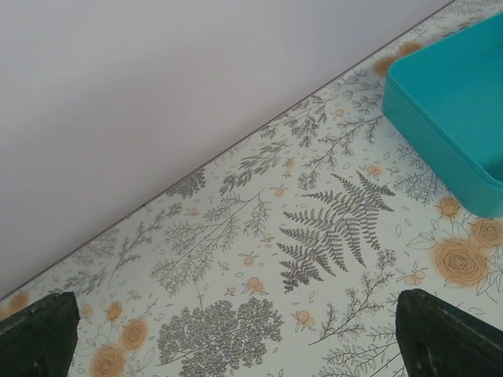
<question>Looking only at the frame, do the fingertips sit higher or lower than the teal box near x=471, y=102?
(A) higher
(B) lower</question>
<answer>(B)</answer>
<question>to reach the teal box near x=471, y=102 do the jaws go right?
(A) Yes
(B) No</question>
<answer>(A)</answer>
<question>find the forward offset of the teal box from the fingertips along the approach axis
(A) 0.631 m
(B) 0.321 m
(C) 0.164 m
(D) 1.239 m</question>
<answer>(B)</answer>
